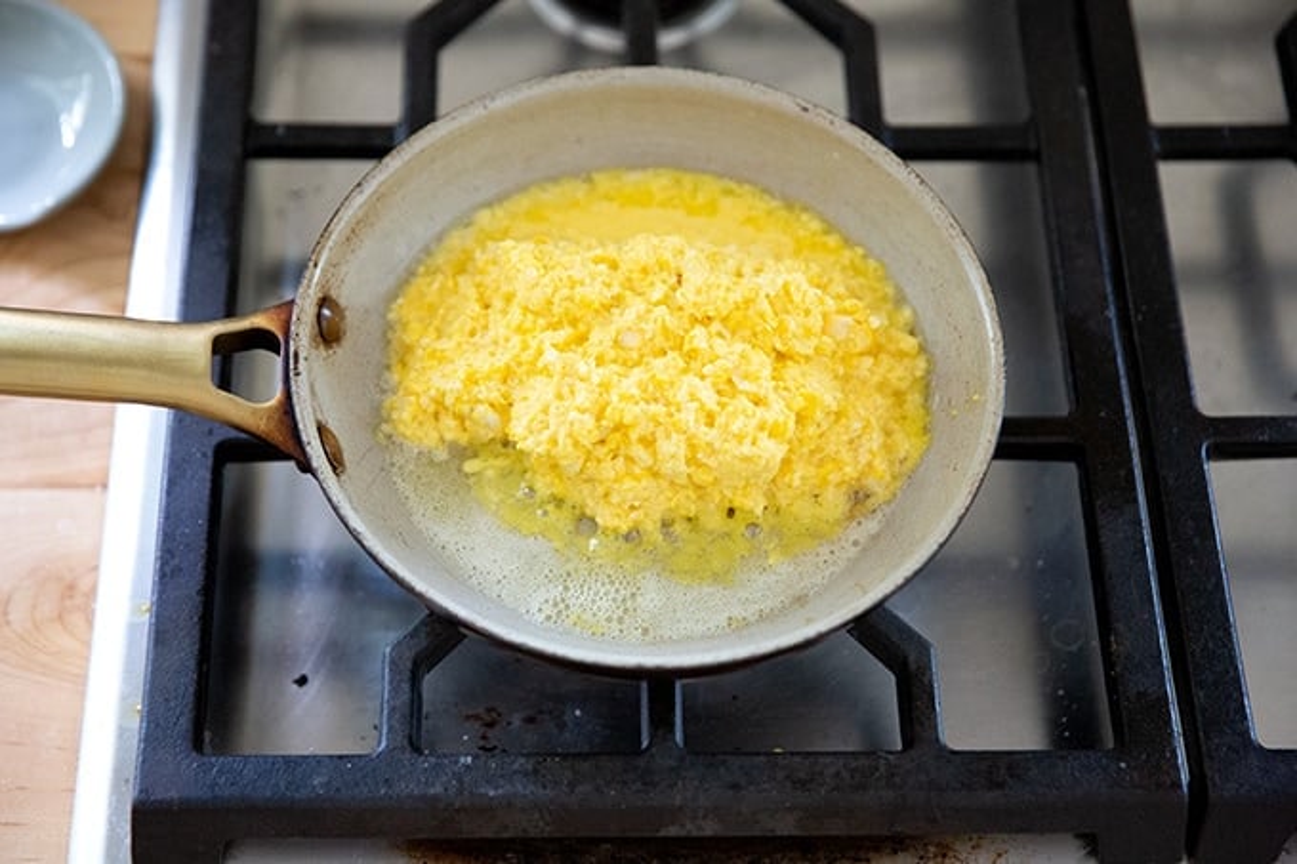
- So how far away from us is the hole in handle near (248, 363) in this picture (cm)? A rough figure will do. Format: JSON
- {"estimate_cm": 70}
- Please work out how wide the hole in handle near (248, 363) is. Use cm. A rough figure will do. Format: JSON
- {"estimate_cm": 2}
